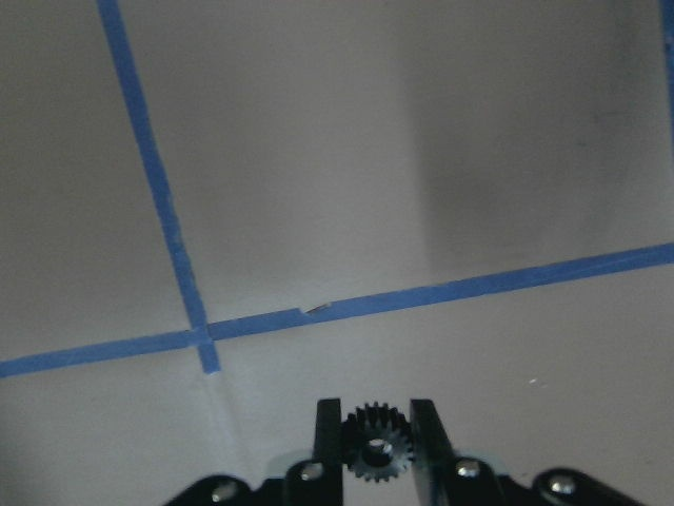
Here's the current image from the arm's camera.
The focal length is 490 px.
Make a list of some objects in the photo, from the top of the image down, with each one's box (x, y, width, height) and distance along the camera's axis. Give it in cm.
1. blue tape: [98, 0, 122, 373], 22.4 cm
2. blue tape: [210, 244, 464, 96], 23.1 cm
3. blue tape: [0, 331, 204, 47], 26.0 cm

